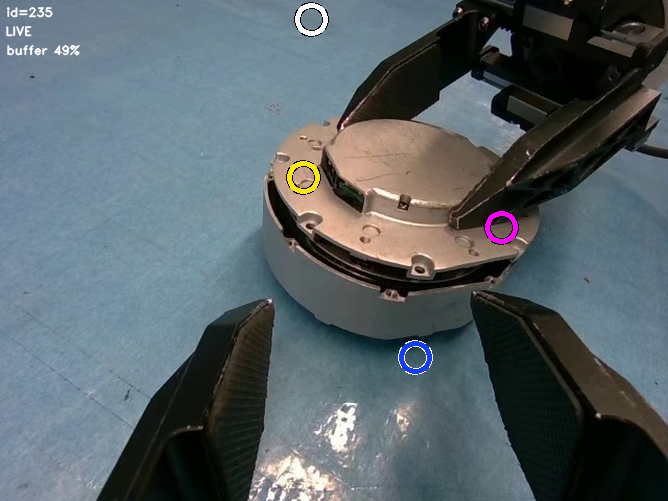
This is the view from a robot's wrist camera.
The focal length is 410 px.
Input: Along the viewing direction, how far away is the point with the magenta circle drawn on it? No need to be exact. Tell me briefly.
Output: Estimated at 122 millimetres.
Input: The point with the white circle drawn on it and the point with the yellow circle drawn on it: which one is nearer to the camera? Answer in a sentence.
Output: The point with the yellow circle drawn on it, it seems.
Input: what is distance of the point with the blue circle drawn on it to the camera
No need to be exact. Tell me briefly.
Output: Roughly 136 millimetres.
